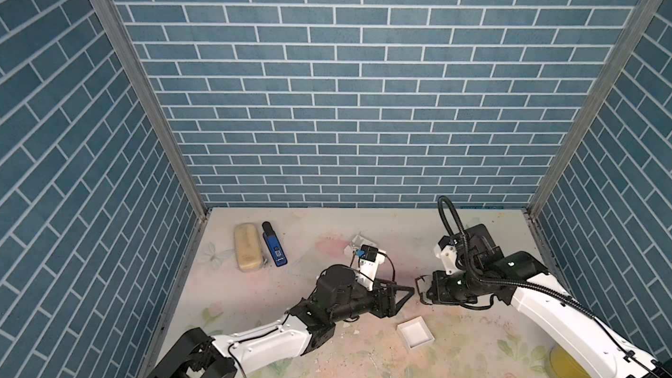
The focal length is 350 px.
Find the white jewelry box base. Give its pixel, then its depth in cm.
(415, 332), 94.6 cm
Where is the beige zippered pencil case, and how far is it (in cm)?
(249, 257), 105.1 cm
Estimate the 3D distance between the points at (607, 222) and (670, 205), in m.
0.186
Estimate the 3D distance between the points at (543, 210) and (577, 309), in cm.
85.7
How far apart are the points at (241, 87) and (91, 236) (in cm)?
51.1
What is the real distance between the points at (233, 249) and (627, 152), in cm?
110.1
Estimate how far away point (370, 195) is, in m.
1.227
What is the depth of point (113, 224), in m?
0.808
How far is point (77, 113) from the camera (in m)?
0.714
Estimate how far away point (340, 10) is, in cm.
78.9
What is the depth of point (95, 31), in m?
0.767
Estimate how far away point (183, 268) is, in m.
1.136
